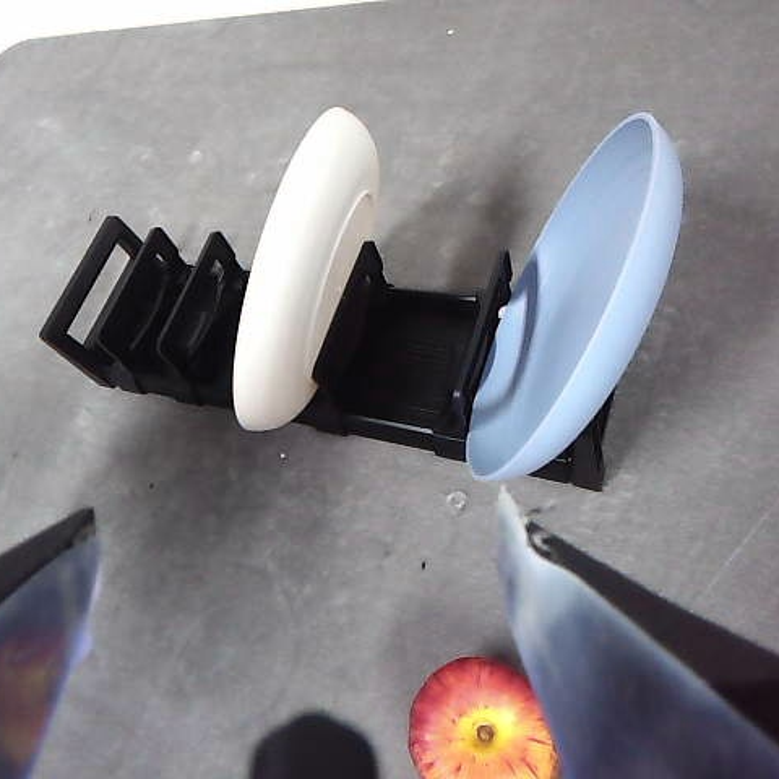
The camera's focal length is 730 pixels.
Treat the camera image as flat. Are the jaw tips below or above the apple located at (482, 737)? above
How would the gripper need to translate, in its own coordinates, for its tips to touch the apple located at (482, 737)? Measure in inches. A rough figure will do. 3 inches right, then 8 inches down, then 5 inches forward
